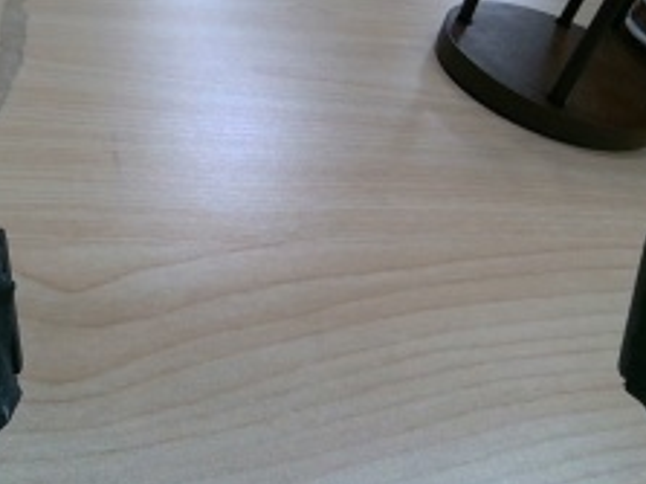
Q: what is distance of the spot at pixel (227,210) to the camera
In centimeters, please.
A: 17.9 centimetres
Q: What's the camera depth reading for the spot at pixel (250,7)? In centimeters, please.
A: 27.9 centimetres
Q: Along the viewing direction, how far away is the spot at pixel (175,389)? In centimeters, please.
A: 13.3 centimetres
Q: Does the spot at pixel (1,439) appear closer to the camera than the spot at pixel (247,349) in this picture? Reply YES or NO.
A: YES
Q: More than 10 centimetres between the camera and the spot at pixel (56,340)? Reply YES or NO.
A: YES
